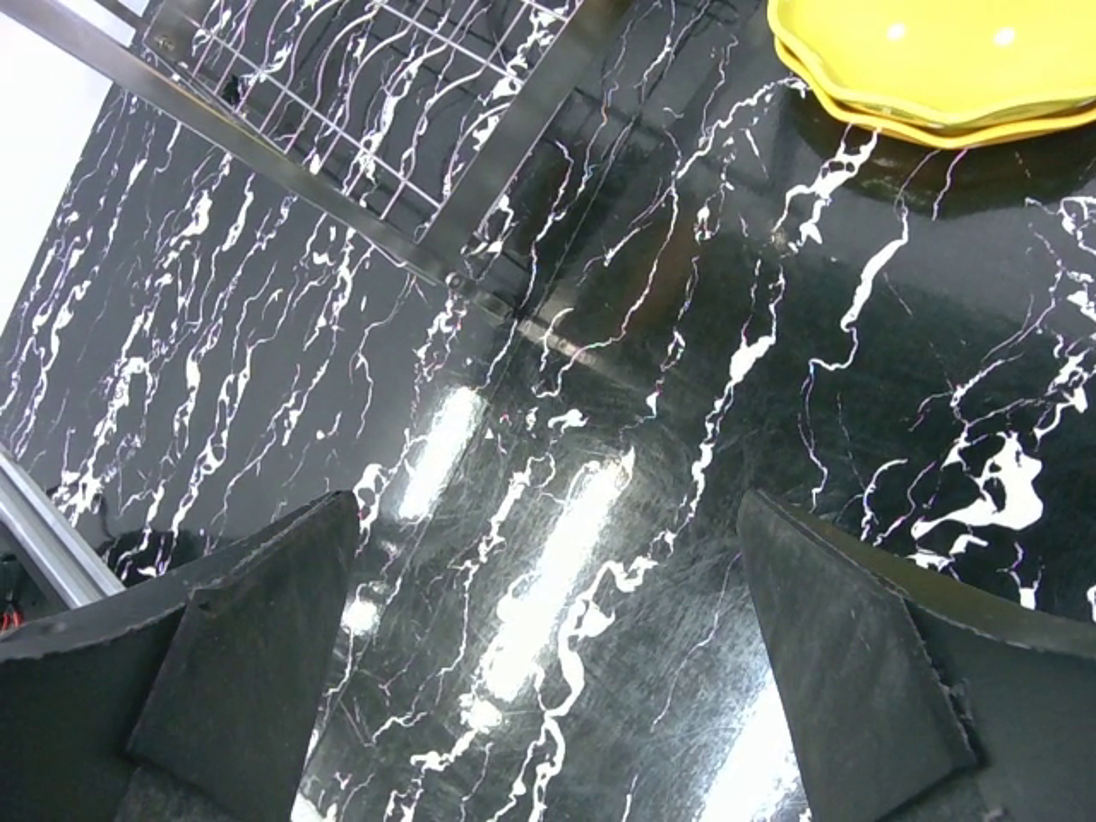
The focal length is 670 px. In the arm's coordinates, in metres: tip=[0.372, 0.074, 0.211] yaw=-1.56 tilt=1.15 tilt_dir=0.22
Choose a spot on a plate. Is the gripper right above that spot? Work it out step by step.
Plate: at (953, 64)
Where the gripper would land: (731, 543)
Gap right in the image ≈ 0.117 m
Gap up in the image ≈ 0.199 m
Image right, in the arm's axes = (cos(yaw), sin(yaw)) = (cos(-1.56), sin(-1.56)) = (0.011, -1.000)
Image up, in the arm's axes = (-sin(yaw), cos(yaw)) = (1.000, 0.011)
Move = gap right × image right + gap up × image up = 0.117 × (0.011, -1.000) + 0.199 × (1.000, 0.011) = (0.200, -0.115) m
New position = tip + move = (0.372, 0.074) + (0.200, -0.115) = (0.572, -0.041) m
Length of the move = √(0.200² + (-0.115)²) = 0.231 m
Lined up (within 0.02 m)? 0.231 ≥ 0.02, so no
